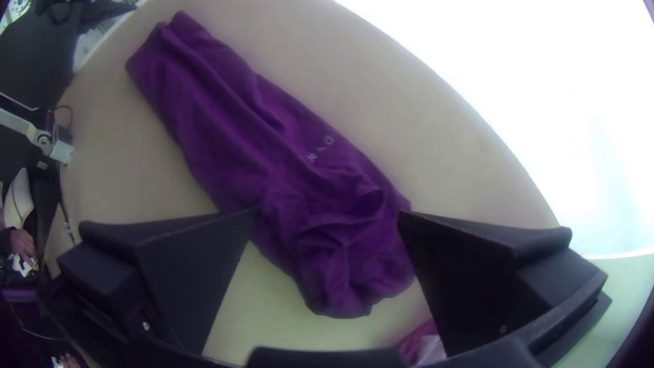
The point at (323, 182) has a depth from the camera of 25.1 centimetres.
The point at (411, 219) has a depth from the camera of 9.0 centimetres.
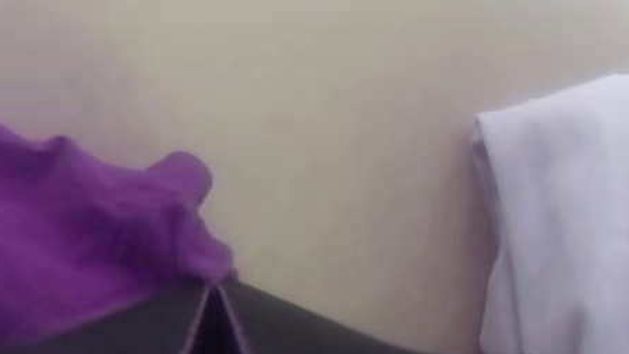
The point at (453, 176) has a depth from the camera of 19.0 centimetres.
The point at (388, 240) has a depth from the camera of 18.2 centimetres.
